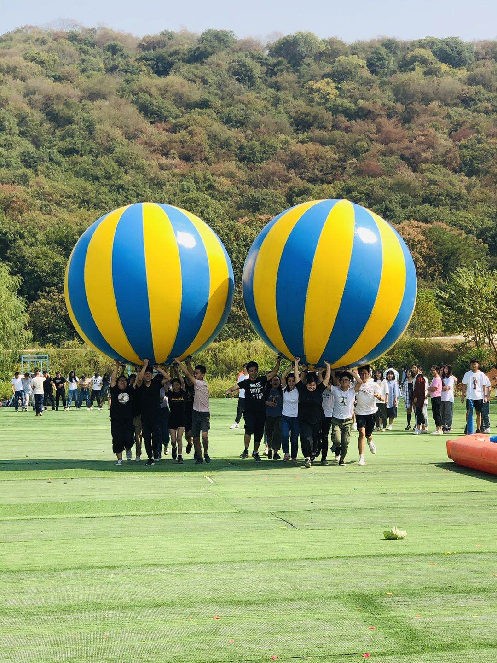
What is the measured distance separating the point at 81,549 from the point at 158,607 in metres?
1.83

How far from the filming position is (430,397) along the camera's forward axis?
1777cm

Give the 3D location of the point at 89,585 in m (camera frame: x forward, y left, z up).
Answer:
(5.75, 1.09, -1.74)

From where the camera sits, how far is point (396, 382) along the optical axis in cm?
1825

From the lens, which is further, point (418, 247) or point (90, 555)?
point (418, 247)

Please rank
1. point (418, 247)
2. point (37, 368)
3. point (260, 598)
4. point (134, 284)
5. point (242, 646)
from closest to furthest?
point (242, 646), point (260, 598), point (134, 284), point (37, 368), point (418, 247)

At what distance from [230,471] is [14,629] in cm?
690

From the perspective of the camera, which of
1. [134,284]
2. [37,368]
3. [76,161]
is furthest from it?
[76,161]

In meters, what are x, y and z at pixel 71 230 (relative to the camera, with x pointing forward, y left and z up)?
(56.59, 11.96, 6.83)

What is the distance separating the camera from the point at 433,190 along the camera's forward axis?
7144 cm

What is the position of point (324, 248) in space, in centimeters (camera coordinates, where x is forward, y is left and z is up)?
(1016, -92, 100)

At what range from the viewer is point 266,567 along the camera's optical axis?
20.5 ft

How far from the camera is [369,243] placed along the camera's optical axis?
405 inches

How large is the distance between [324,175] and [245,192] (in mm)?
9404

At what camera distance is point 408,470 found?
38.0ft

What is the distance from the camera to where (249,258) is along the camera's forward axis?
11156mm

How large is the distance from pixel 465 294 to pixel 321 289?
27567mm

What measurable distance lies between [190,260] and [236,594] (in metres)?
5.81

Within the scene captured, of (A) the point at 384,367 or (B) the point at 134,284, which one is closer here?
(B) the point at 134,284

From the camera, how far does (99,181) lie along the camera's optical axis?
72.9 m

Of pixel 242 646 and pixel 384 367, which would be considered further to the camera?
pixel 384 367

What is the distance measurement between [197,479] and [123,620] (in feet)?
19.2

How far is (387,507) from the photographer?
8609 mm
